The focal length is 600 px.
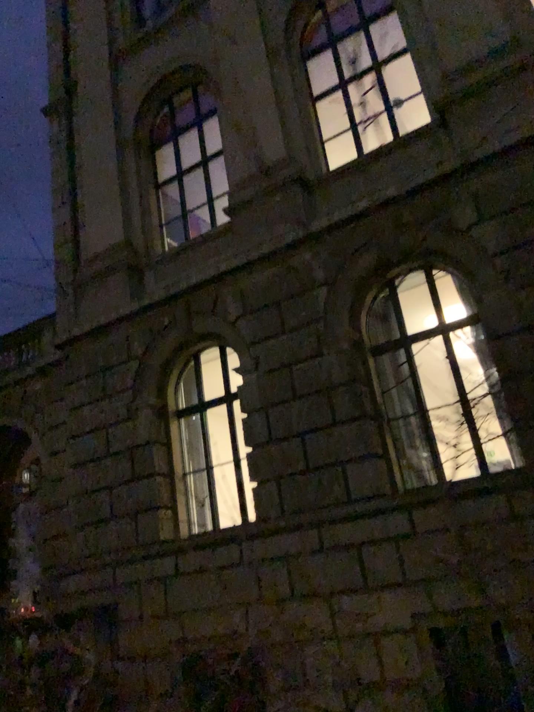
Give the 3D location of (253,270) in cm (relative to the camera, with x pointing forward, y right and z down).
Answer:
(92, -2, -12)

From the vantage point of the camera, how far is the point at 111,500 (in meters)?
1.04

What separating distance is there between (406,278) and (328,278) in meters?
0.13

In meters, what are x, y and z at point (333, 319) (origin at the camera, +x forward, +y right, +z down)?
(0.94, 0.11, -0.05)

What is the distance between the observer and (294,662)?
1.00m

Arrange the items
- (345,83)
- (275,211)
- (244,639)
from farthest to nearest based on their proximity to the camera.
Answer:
1. (244,639)
2. (275,211)
3. (345,83)

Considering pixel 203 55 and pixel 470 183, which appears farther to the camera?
pixel 203 55

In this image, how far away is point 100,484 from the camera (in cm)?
105

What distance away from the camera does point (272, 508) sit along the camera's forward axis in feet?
3.82

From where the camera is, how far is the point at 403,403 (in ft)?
3.00

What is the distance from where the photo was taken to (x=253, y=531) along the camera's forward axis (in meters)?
1.20

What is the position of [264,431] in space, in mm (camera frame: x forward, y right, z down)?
(1135, -3, 157)

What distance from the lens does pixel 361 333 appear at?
2.92 feet

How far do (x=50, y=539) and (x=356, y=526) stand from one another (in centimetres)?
67

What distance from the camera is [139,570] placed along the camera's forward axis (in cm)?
122

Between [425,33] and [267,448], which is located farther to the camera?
[267,448]

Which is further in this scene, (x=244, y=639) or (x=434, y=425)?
(x=434, y=425)

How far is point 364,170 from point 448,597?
46.8 inches

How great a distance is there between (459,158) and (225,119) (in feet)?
1.11

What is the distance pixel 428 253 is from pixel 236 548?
29.8 inches

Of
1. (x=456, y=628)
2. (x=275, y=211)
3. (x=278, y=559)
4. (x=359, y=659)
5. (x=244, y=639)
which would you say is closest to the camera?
(x=275, y=211)

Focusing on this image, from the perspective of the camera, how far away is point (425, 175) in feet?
2.68

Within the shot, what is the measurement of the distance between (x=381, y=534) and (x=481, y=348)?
29.0 inches
